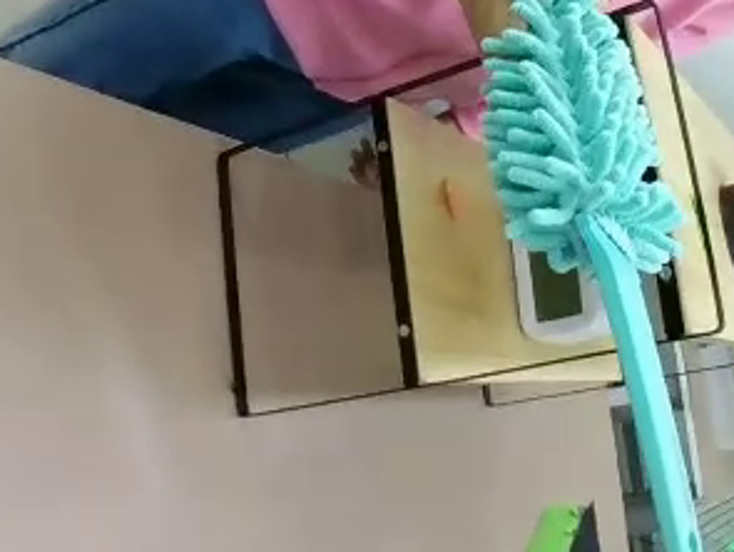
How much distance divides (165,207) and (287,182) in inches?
6.01

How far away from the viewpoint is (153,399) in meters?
0.633

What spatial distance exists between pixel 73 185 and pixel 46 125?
4.5cm

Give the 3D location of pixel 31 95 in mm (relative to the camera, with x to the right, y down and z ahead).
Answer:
(-229, -121, 574)

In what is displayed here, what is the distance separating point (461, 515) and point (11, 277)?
0.620m

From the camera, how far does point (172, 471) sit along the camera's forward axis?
630 mm

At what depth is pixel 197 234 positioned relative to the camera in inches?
27.82

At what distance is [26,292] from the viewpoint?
1.795 ft

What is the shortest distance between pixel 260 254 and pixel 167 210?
0.100 metres

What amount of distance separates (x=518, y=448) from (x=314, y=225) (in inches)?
18.67

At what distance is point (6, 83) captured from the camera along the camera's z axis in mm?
556

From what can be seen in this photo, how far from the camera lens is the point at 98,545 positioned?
0.549m

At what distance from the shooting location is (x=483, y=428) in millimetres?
1077

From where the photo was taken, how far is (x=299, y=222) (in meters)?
0.804

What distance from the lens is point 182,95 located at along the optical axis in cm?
91.4

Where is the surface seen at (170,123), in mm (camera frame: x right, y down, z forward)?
(-158, -121, 700)

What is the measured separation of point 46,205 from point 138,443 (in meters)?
0.175

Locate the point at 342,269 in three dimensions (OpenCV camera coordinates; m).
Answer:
(-0.024, -0.006, 0.844)
